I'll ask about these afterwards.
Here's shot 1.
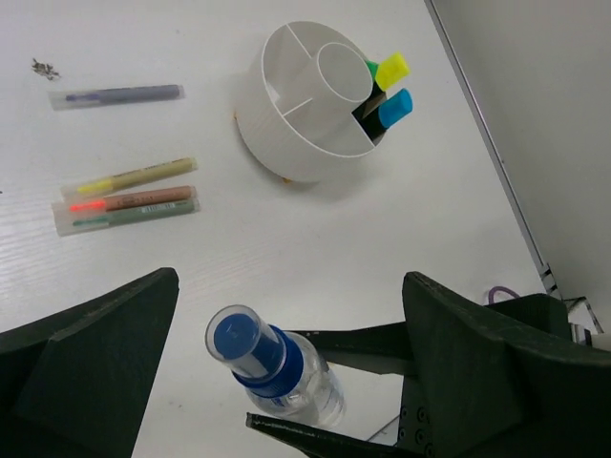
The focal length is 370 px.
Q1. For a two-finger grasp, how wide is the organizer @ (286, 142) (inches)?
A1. I'd put it at 5.3 inches.

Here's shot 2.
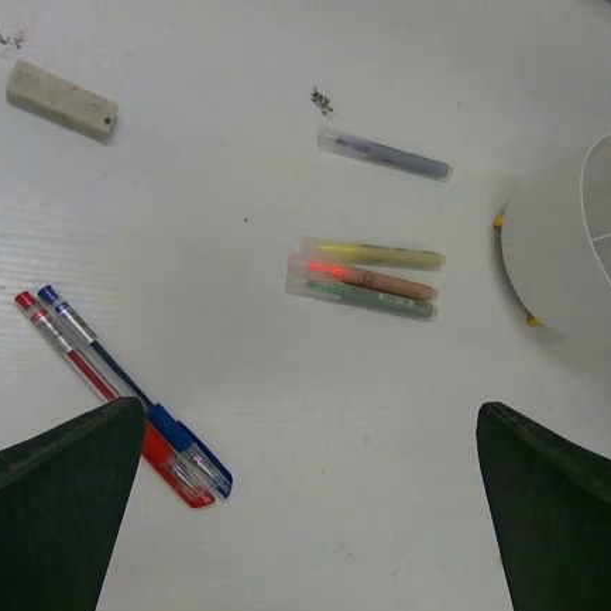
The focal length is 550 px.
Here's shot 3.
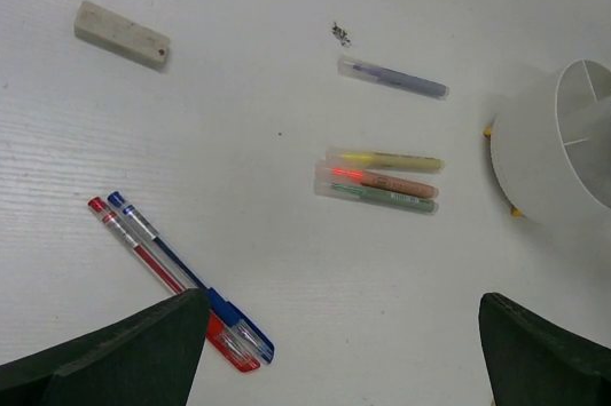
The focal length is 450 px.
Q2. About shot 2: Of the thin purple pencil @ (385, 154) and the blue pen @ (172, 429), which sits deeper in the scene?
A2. I think the thin purple pencil.

